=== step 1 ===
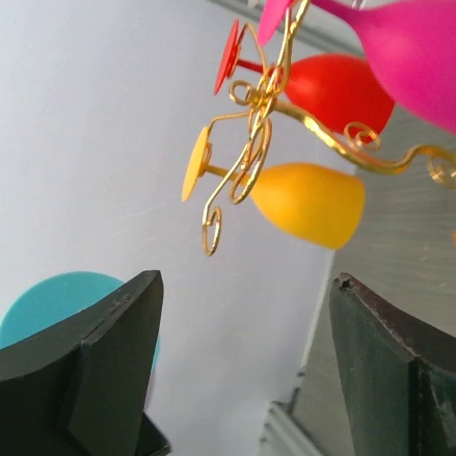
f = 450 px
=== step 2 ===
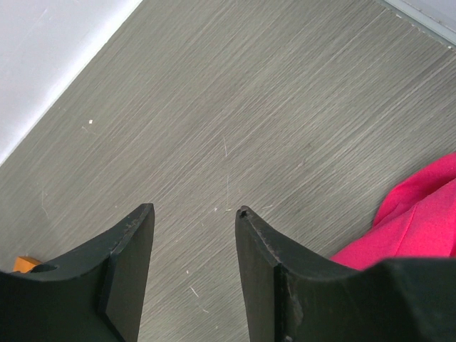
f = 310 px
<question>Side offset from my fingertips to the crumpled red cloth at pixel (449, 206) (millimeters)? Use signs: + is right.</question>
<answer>+187</answer>
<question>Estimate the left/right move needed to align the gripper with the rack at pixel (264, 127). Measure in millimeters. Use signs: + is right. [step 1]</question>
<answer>+13</answer>
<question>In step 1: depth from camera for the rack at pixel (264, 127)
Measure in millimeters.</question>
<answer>334</answer>
